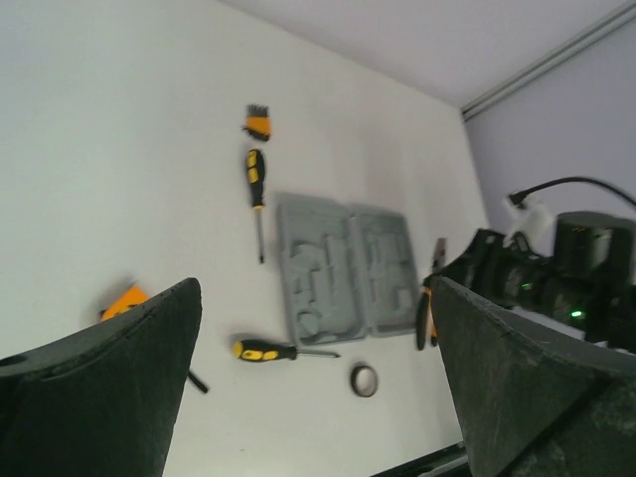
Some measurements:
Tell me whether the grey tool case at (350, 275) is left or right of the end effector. From what I can see, right.
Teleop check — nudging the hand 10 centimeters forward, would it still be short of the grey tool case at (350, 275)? yep
